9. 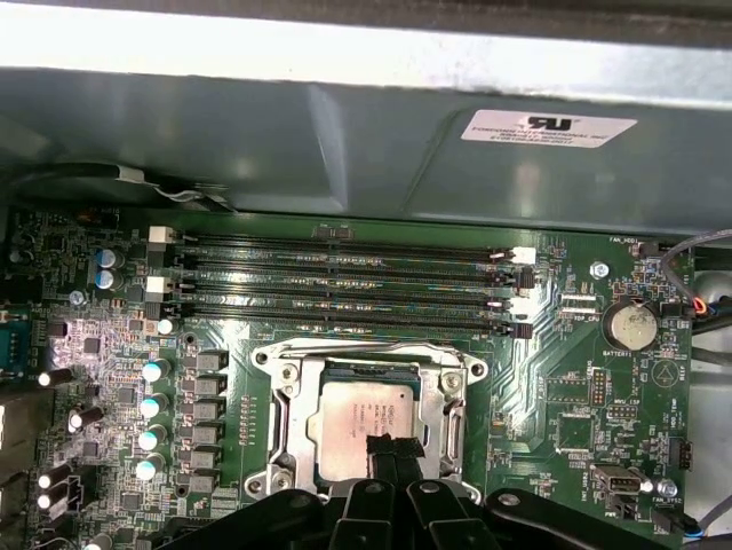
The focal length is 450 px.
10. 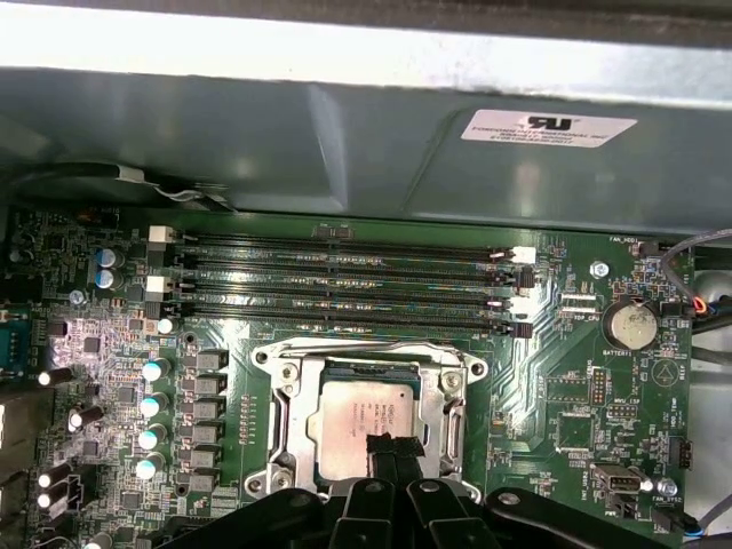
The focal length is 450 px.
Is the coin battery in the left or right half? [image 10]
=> right
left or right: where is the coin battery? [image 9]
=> right
